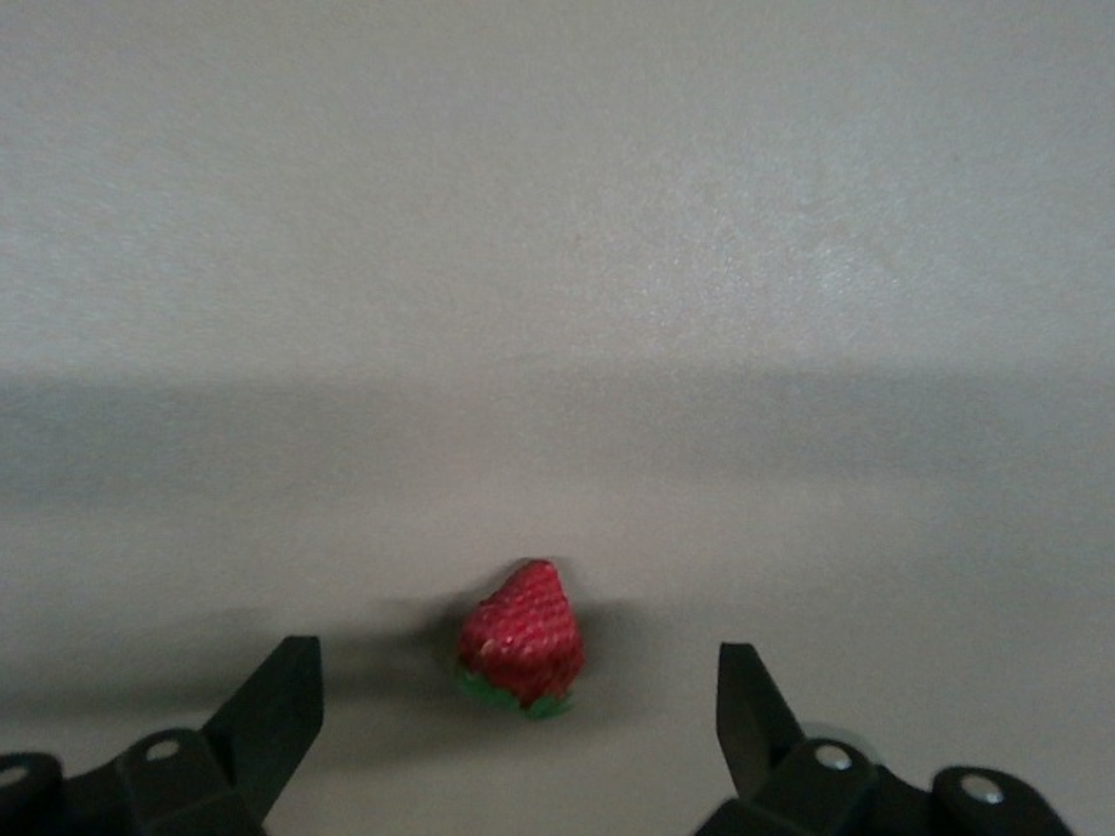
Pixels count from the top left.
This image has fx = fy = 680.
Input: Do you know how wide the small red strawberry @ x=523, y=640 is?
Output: 0.030 m
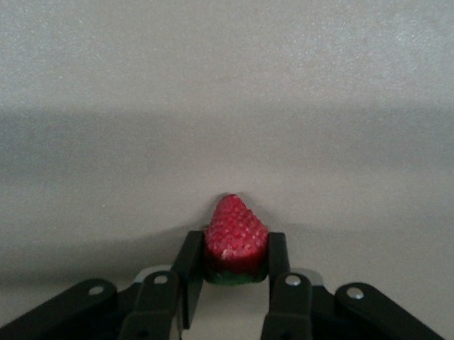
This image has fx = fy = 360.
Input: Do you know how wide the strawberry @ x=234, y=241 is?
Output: 0.027 m
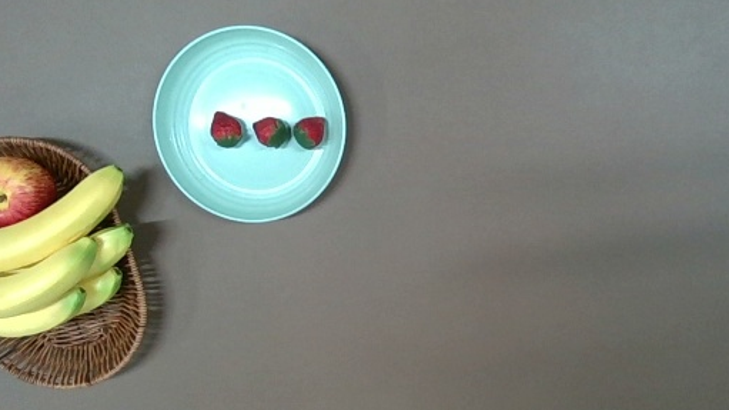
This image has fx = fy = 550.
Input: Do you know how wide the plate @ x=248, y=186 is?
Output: 0.198 m
